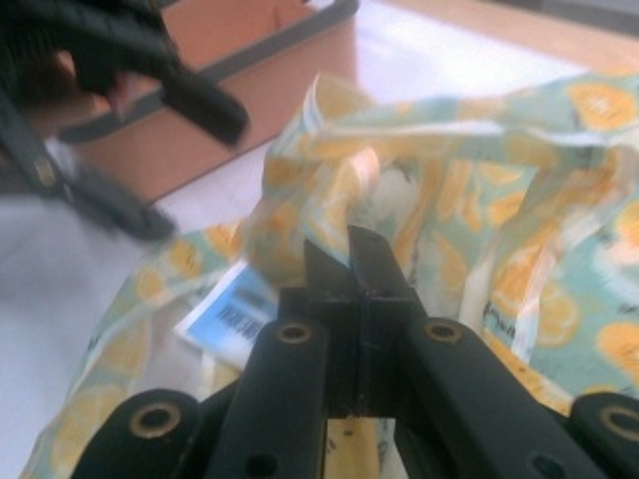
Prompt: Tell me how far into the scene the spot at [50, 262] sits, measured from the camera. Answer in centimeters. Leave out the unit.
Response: 31.9

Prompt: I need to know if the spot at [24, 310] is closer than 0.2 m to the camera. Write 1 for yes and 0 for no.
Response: 0

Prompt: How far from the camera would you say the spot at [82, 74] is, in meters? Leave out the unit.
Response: 0.197

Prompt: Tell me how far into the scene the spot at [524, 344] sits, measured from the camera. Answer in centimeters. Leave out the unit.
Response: 20.0

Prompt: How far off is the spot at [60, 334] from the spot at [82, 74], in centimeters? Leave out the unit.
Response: 16.8

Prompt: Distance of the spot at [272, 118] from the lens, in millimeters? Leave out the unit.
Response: 361

